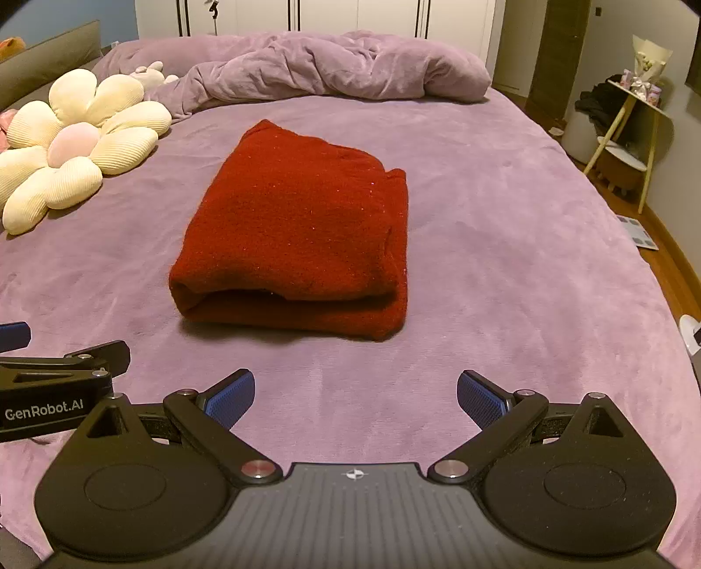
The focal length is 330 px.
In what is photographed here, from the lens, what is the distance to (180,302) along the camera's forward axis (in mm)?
273

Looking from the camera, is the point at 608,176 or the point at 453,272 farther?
the point at 608,176

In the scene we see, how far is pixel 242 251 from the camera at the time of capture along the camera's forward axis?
25.6 centimetres

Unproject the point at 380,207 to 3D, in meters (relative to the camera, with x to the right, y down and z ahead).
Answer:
(0.023, -0.085, 0.301)

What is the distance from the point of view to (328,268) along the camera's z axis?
0.273m

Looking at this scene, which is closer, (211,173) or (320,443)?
(320,443)

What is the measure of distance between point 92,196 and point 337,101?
0.652 metres

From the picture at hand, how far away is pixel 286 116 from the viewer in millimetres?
694

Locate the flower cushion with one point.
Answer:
(75, 145)

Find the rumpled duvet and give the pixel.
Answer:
[324,66]

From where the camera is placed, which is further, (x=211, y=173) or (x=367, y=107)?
(x=367, y=107)

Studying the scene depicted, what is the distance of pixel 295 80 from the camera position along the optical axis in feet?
2.524

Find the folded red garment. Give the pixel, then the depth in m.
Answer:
(298, 228), 0.276 m

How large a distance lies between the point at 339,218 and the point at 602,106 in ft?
7.501

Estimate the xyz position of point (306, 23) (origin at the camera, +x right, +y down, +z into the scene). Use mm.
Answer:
(-314, -1714, 1495)

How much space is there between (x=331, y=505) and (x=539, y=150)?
791mm

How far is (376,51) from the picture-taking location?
0.770m

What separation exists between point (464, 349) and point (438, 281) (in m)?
0.086

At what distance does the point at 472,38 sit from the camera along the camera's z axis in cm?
146.8

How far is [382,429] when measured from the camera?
23.7 cm
